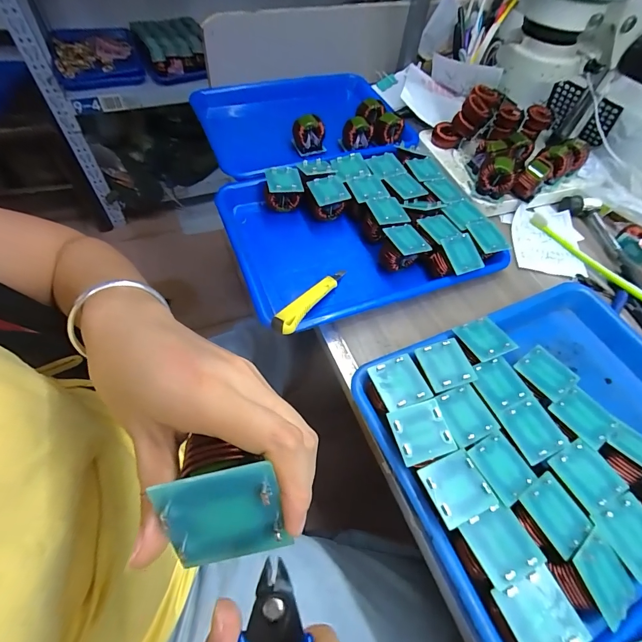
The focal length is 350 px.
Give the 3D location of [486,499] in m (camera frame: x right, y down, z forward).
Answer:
(0.128, 0.138, 0.274)

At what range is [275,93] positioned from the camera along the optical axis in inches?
26.52

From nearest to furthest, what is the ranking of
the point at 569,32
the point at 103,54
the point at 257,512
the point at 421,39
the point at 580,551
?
the point at 257,512, the point at 580,551, the point at 569,32, the point at 421,39, the point at 103,54

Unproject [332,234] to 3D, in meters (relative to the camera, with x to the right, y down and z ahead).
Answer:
(0.016, -0.119, 0.489)

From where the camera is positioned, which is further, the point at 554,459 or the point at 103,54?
the point at 103,54

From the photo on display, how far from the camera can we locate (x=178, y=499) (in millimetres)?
132

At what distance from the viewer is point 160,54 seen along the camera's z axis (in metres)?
1.176

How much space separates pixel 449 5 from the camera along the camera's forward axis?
674 mm

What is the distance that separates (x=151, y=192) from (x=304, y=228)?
134.0cm

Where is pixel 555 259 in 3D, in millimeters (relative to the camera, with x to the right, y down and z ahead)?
(334, -88, 503)

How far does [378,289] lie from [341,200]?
13.2 centimetres

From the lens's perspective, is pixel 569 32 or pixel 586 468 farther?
pixel 569 32

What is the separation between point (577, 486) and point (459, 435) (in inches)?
3.89

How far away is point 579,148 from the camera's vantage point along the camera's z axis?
0.532m

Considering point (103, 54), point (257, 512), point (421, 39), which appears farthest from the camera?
point (103, 54)

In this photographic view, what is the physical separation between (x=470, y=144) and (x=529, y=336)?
341mm

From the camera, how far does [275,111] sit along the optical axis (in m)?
0.679

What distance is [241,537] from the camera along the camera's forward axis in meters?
0.143

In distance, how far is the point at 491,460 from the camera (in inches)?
11.45

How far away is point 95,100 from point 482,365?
4.623ft

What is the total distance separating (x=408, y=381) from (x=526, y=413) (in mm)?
109

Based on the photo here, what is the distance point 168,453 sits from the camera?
15.3cm

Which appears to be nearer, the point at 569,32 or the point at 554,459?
the point at 554,459
